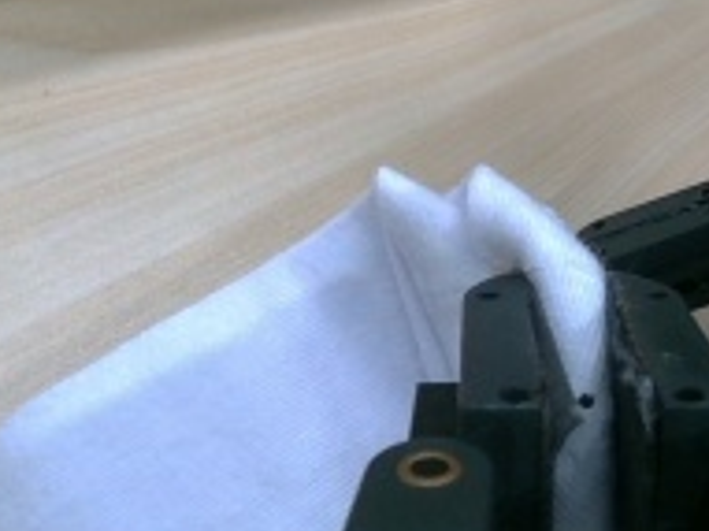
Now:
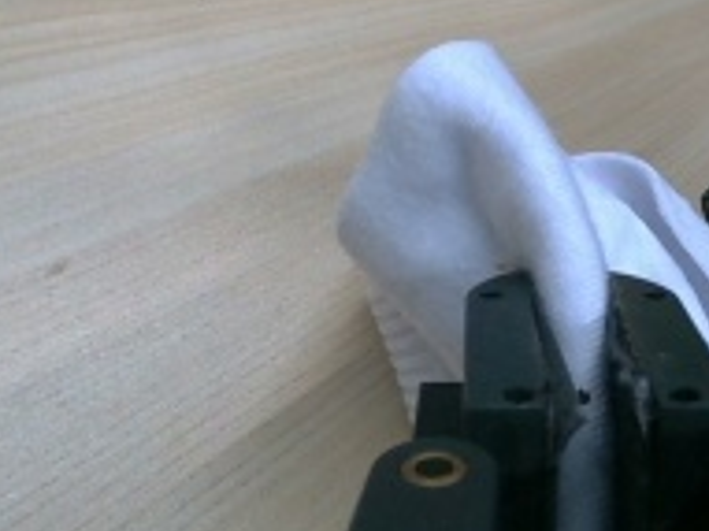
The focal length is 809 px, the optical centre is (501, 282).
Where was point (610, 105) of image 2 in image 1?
[517, 154]
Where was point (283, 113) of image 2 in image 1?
[141, 208]
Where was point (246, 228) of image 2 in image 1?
[95, 343]
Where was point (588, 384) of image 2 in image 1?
moved
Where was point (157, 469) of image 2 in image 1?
out of view
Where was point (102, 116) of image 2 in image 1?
out of view
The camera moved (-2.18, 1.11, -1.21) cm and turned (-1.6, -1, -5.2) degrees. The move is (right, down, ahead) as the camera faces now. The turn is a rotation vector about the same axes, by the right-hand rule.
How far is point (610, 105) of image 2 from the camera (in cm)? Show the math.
Same point in image 1: (517, 154)
Lens distortion: small
Without the rotation = (517, 154) rotated by (1.6, 1, 5.2) degrees = (544, 133)
Parallax in x = 544 - 610 = -66 px
Pixels from centre = 544 - 501 = 43 px
Depth = (focal length × move right - pixels from centre × move ahead) / parallax = (809 × (-2.18) - 43 × (-1.21)) / (-66) = (-1763.62 - (-52.03)) / (-66) = -1711.59 / (-66) = 25.9 cm
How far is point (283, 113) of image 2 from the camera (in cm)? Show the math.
Same point in image 1: (141, 208)
Lens distortion: small
Without the rotation = (141, 208) rotated by (1.6, 1, 5.2) degrees = (166, 154)
Parallax in x = 166 - 283 = -117 px
Pixels from centre = 166 - 501 = -335 px
Depth = (focal length × move right - pixels from centre × move ahead) / parallax = (809 × (-2.18) - (-335) × (-1.21)) / (-117) = (-1763.62 - 405.35) / (-117) = -2168.97 / (-117) = 18.5 cm
